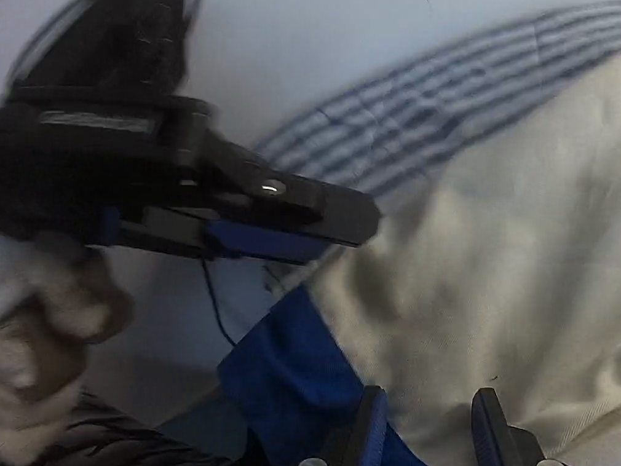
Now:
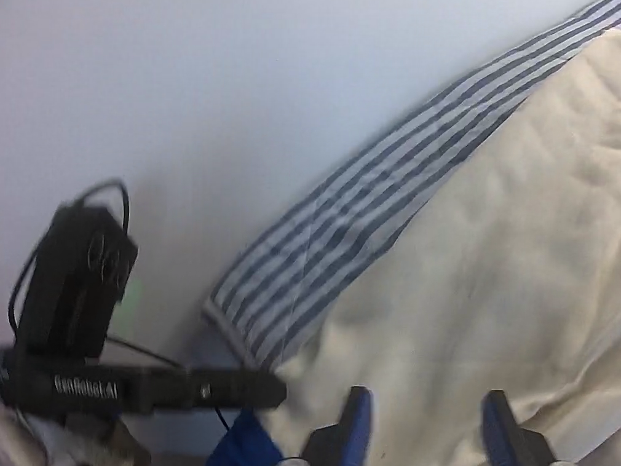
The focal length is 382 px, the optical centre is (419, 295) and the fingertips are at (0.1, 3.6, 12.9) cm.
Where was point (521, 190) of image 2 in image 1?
out of view
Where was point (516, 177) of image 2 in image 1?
out of view
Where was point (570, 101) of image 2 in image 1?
out of view
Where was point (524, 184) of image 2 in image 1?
out of view
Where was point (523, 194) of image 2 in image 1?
out of view
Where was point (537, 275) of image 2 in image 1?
out of view
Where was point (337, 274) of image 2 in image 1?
[418, 153]
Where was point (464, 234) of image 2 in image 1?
[595, 136]
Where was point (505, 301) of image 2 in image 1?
out of view
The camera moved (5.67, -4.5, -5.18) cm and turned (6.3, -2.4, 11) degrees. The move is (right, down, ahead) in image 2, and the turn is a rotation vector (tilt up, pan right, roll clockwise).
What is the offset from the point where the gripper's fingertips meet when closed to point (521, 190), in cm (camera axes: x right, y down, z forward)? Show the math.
Same point in image 1: out of view, so can't triangulate
Depth by eye: about 22.0 cm
Right of the camera: about 6.2 cm
Down from the camera: about -6.3 cm
From the fingertips = (right, down, depth) - fingertips = (6.2, -6.3, 22.0) - (0.1, 3.6, 12.9) = (6.1, -9.9, 9.1) cm
If I closed now, would that point be between the fingertips? no
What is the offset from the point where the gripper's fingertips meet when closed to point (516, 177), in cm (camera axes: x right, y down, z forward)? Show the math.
Same point in image 1: out of view, so can't triangulate
Depth by eye: about 21.9 cm
Right of the camera: about 5.9 cm
Down from the camera: about -7.2 cm
From the fingertips = (right, down, depth) - fingertips = (5.9, -7.2, 21.9) - (0.1, 3.6, 12.9) = (5.8, -10.8, 9.0) cm
If I closed now, would that point be between the fingertips? no
